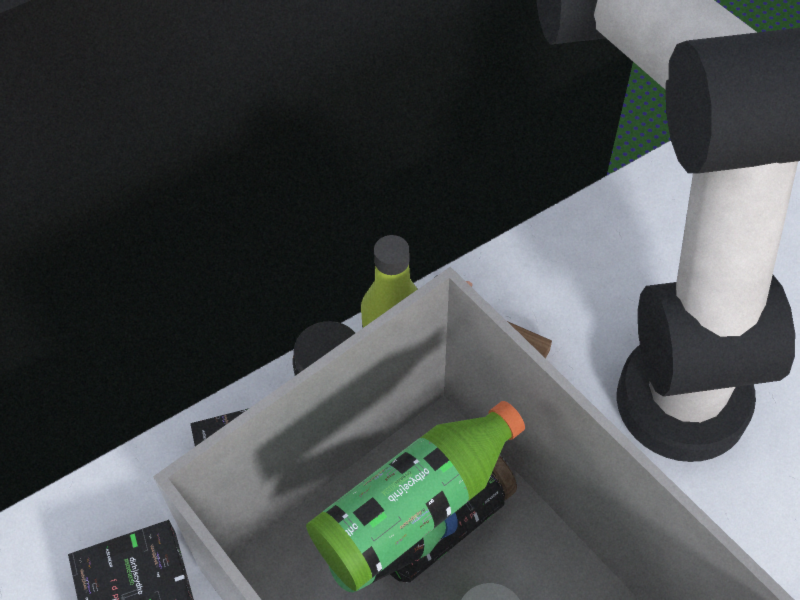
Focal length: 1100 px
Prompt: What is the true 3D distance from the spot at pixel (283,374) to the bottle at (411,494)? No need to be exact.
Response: Around 13 in.

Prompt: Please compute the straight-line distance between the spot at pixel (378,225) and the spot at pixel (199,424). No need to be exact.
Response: Around 19 in.

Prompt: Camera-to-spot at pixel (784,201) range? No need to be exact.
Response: Around 34 in.

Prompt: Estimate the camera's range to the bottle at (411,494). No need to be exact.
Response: Around 33 in.

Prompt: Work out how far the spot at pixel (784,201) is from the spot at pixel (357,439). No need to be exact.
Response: Around 17 in.

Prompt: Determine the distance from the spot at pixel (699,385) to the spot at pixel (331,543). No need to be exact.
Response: Around 14 in.

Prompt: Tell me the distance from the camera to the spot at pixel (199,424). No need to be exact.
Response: Around 42 in.

